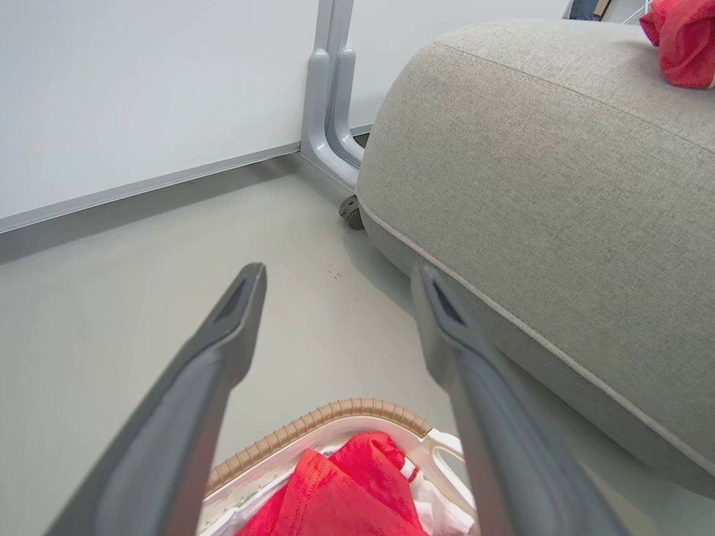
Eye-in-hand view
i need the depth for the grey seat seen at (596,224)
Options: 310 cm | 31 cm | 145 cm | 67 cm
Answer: 31 cm
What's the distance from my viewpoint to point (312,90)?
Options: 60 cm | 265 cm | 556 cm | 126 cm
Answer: 60 cm
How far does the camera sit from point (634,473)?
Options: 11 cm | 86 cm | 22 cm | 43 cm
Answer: 43 cm
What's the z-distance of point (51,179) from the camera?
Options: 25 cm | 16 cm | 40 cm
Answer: 40 cm
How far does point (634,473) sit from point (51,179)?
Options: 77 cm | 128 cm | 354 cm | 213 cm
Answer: 77 cm
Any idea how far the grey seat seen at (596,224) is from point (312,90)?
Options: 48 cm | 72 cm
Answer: 48 cm
